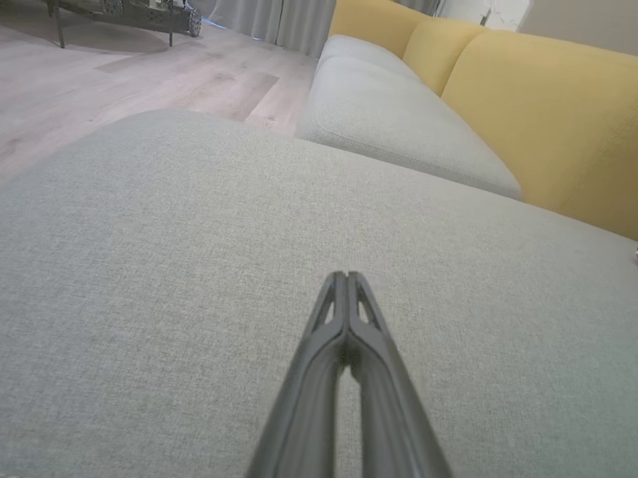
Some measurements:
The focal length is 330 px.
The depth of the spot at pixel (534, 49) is 976 mm.
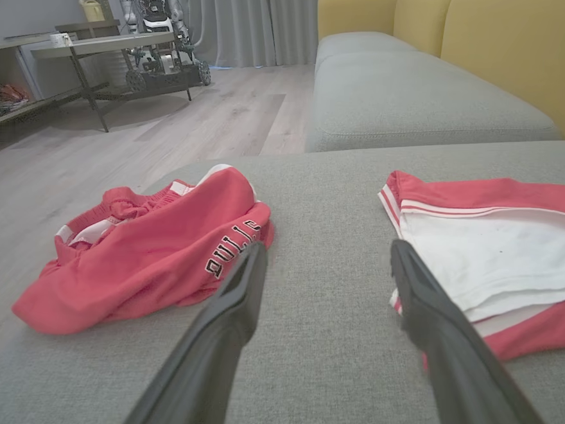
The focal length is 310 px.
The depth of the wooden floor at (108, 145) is 1807 mm.
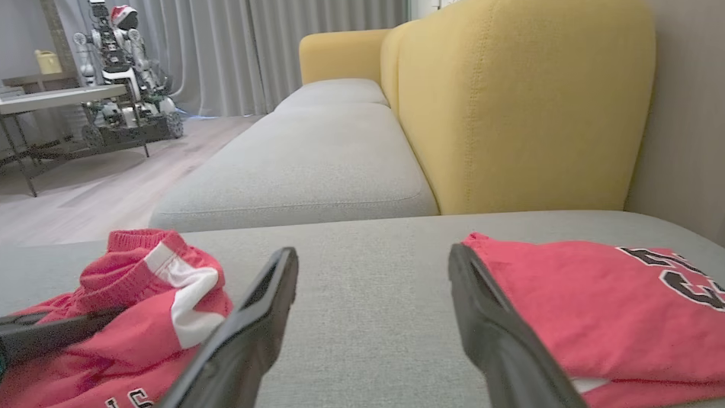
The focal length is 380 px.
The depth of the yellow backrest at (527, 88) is 568 mm.
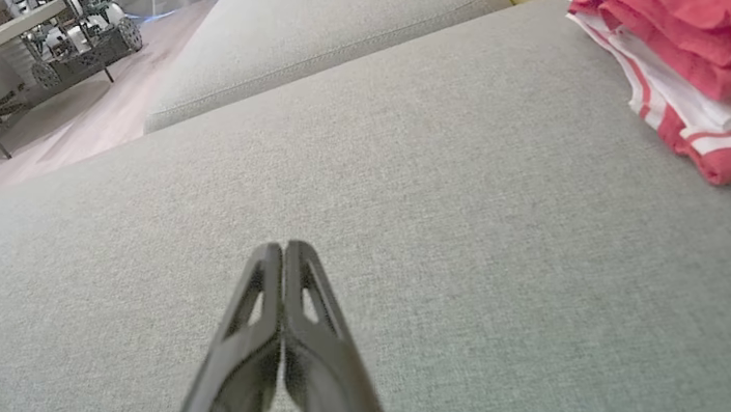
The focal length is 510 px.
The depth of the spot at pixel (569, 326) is 212 mm.
